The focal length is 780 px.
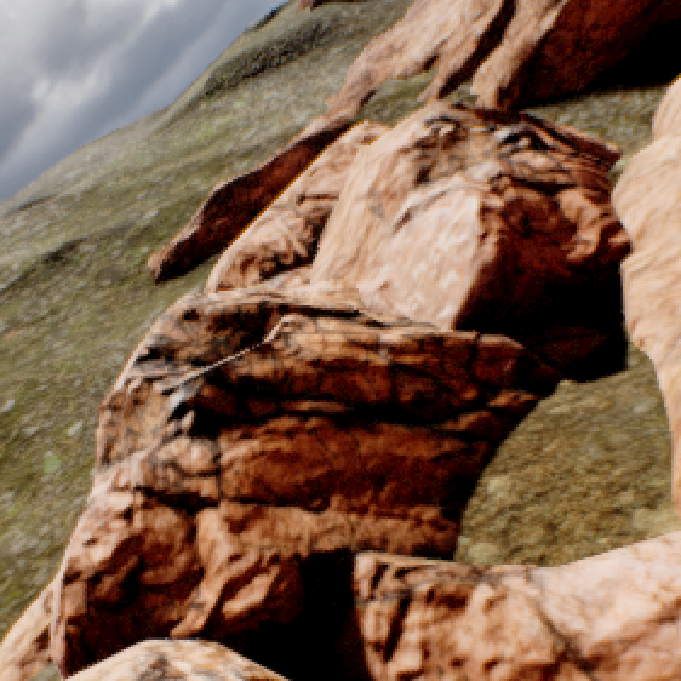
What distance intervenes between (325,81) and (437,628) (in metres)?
60.1

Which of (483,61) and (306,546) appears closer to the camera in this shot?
(306,546)

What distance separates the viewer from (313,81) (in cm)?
7188

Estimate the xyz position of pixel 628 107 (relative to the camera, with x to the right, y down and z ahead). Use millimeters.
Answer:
(13353, -10729, 41768)

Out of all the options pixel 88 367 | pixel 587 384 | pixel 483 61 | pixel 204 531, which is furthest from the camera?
pixel 483 61

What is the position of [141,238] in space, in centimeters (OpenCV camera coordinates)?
(-1467, -718, 5631)

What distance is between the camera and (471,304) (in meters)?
27.8

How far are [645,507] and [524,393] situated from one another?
6.03 metres

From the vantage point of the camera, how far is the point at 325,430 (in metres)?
22.7

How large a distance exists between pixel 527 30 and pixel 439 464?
32296mm

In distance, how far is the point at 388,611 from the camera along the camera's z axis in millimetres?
18741

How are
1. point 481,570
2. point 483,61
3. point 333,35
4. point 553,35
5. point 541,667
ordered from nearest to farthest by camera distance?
1. point 541,667
2. point 481,570
3. point 553,35
4. point 483,61
5. point 333,35

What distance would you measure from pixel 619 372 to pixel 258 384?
10991 mm

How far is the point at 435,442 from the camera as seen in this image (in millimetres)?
23485

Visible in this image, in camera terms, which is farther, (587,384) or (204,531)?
(587,384)

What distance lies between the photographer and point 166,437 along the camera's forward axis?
22.7 m

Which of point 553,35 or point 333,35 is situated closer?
point 553,35

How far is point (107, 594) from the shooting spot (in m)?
19.4

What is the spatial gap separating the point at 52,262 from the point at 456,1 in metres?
36.0

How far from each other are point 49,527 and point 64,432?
7278 mm

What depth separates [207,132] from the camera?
2892 inches

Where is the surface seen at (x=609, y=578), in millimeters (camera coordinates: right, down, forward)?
(5846, 5360, 17690)

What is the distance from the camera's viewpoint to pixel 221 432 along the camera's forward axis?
73.0 feet
